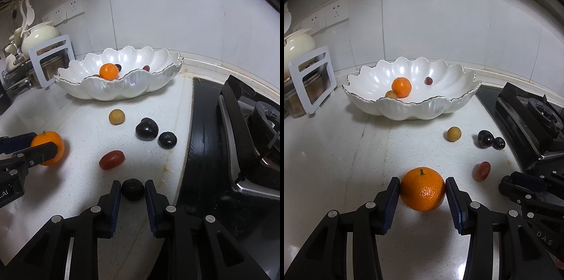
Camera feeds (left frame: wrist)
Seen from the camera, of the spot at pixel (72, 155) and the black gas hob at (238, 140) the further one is the spot at pixel (72, 155).
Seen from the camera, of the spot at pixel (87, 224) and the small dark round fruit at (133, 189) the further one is the small dark round fruit at (133, 189).
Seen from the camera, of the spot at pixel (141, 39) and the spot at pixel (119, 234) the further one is the spot at pixel (141, 39).
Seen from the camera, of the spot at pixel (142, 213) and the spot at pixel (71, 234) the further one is the spot at pixel (142, 213).
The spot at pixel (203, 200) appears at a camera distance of 10.9 centimetres.
